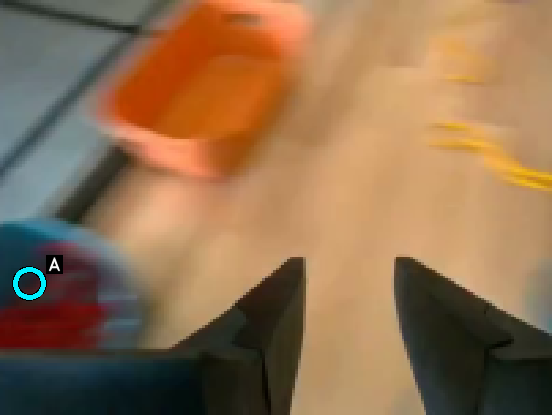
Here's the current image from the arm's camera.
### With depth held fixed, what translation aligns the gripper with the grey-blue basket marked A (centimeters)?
left by 19.4 cm / down by 6.7 cm

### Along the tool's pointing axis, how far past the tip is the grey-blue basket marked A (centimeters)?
around 10.6 cm

